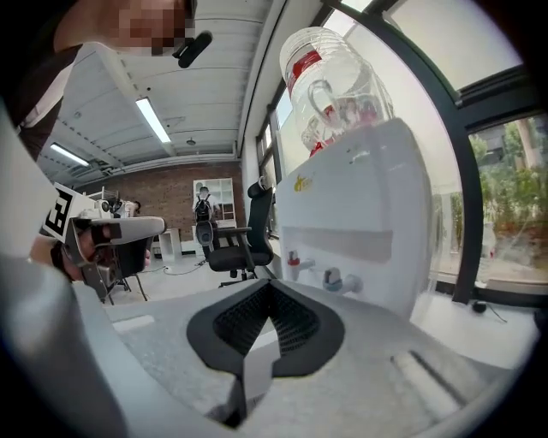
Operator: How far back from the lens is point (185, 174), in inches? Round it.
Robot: ~123 inches
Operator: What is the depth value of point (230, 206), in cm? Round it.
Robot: ~332 centimetres
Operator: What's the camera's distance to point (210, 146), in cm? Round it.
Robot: ~310 centimetres
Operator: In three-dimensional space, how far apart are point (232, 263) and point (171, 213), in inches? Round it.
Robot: ~130 inches
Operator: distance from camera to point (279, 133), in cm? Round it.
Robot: ~170 centimetres
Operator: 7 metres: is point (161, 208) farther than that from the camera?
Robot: No
